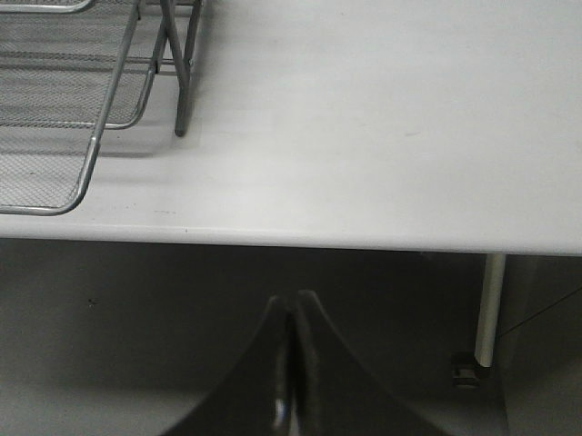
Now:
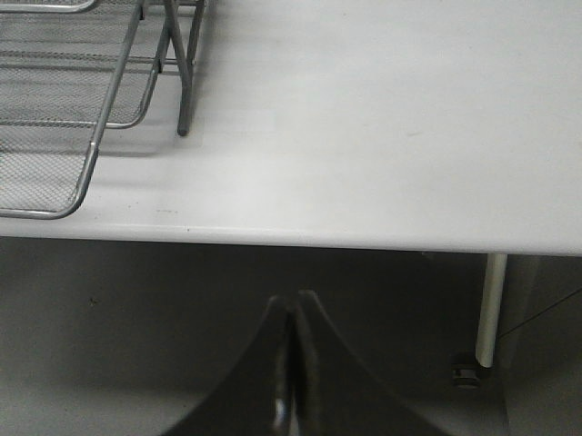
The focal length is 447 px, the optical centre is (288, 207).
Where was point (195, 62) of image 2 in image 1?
[192, 62]
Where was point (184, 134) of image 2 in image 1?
[181, 135]
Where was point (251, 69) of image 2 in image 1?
[249, 69]
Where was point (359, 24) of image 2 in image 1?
[357, 24]
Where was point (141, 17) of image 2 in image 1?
[138, 17]
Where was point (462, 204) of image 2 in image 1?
[460, 204]
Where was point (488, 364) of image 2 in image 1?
[488, 364]
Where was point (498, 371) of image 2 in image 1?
[497, 370]
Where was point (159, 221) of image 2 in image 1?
[157, 221]
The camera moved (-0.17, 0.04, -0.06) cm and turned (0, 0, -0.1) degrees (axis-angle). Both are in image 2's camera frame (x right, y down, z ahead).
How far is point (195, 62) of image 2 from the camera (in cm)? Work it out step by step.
In image 1: (192, 62)
Lens distortion: small
Corrected for the turn = (192, 62) rotated by (0, 0, 0.1) degrees = (192, 62)
Disparity in x = 192 - 195 = -3 px, too small to triangulate
Depth by eye ≈ 53.1 cm
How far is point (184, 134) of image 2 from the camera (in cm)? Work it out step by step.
In image 1: (181, 135)
Lens distortion: small
Corrected for the turn = (181, 135) rotated by (0, 0, 0.1) degrees = (181, 135)
Disparity in x = 181 - 184 = -3 px, too small to triangulate
Depth by eye ≈ 47.9 cm
